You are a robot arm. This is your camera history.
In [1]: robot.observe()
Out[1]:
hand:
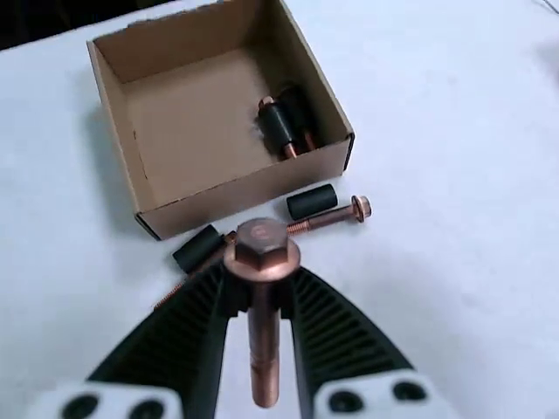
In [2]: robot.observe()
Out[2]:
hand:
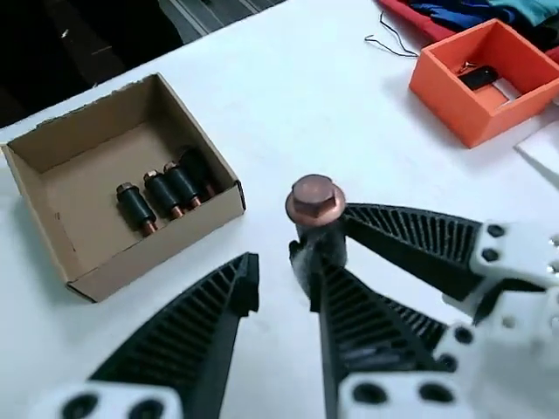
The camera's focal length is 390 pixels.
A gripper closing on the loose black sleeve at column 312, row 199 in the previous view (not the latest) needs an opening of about 0.018 m.
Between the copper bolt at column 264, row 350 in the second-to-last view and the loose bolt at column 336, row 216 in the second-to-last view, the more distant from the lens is the loose bolt.
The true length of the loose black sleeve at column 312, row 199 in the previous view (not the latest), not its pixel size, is 0.036 m.
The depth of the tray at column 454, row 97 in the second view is 0.390 m.
